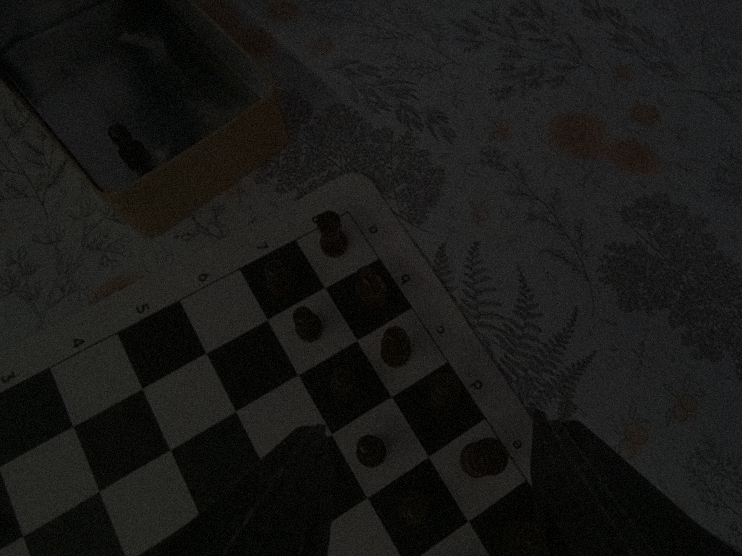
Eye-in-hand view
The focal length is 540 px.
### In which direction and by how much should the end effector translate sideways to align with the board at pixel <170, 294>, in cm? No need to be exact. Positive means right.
-16

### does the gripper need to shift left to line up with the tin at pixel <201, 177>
Yep.

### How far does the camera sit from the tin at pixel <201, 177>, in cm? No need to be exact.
31

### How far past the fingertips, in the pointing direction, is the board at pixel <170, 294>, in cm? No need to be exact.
19

